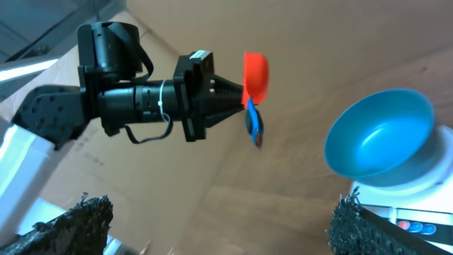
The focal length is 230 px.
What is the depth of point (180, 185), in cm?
98.5
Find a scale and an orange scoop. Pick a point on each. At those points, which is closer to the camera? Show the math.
Scale: pixel (414, 204), depth ~ 31.8 cm
Orange scoop: pixel (255, 78), depth ~ 22.8 cm
Depths: 22.8 < 31.8
Closer: orange scoop
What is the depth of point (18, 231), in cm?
28.9
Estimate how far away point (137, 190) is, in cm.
90.8
